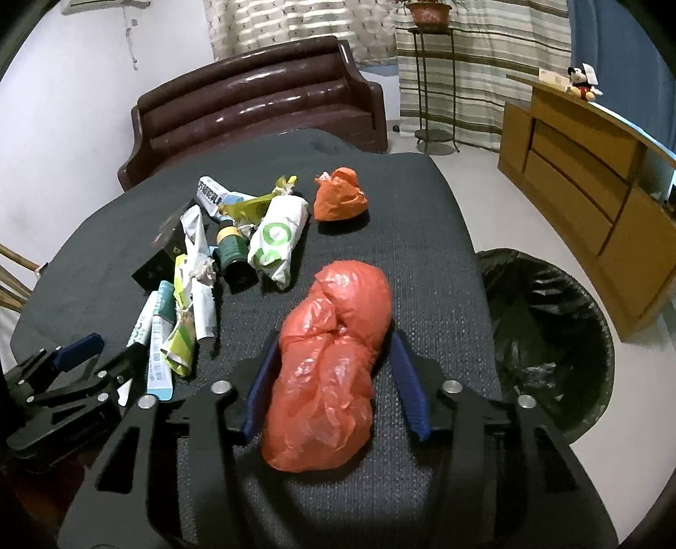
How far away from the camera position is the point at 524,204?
1.083 m

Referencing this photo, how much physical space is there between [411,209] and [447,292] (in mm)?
88

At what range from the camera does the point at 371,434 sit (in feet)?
0.332

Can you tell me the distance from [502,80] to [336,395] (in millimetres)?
1970

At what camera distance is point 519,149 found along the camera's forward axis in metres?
1.035

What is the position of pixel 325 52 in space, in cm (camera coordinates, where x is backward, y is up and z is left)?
(-144.2, 167.2, 9.8)

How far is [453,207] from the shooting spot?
20.6 cm

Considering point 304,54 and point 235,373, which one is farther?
point 304,54

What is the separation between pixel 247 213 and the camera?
20.1 cm

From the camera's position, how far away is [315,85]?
158.8 centimetres

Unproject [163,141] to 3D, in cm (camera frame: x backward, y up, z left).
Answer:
(-146.0, 99.7, 133.1)

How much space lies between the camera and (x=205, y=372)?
13.4 centimetres

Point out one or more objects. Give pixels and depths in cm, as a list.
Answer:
- white-and-green packet [277, 238]: 16.7 cm
- small orange bag [340, 196]: 18.3 cm
- black-lined bin [545, 333]: 27.0 cm
- table [422, 236]: 18.2 cm
- large red plastic bag [330, 372]: 8.6 cm
- green bottle [232, 253]: 16.9 cm

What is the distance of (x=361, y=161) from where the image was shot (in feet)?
0.947

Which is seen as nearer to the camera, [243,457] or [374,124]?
[243,457]

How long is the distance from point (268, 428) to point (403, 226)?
0.165 metres

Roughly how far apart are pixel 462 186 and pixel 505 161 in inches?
15.04

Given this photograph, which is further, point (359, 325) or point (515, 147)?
point (515, 147)
